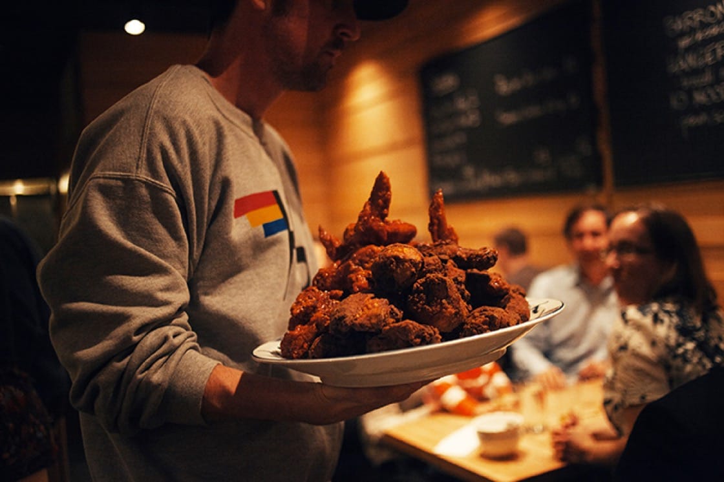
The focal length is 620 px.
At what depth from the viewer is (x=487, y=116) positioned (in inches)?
157

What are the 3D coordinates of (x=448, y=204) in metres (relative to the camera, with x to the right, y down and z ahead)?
(0.61, -0.26, 4.39)

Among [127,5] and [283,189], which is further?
[283,189]

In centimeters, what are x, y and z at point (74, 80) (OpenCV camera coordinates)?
(-41, -23, 90)

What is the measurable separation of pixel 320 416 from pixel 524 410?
1.37m

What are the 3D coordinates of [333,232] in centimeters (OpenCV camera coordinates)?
(-24, -8, 543)

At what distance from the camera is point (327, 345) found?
85 cm

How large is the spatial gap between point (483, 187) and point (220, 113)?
318cm

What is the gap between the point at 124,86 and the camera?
3.03ft

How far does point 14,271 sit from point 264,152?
0.47 m

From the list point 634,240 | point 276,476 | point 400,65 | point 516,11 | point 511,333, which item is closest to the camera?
point 511,333

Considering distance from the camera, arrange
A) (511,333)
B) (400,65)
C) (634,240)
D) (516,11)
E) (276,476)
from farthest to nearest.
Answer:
(400,65), (516,11), (634,240), (276,476), (511,333)

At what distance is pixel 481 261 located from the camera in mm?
951

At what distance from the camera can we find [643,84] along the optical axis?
2.90 meters

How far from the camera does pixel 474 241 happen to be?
4195mm

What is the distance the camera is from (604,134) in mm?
3189

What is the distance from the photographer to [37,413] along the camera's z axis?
3.28 feet

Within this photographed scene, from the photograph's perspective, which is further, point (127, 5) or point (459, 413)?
point (459, 413)

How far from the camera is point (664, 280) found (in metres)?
1.94

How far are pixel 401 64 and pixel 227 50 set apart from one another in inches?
149

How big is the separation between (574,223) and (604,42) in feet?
2.99

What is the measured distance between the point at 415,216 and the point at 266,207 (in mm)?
3585

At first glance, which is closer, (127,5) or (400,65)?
(127,5)
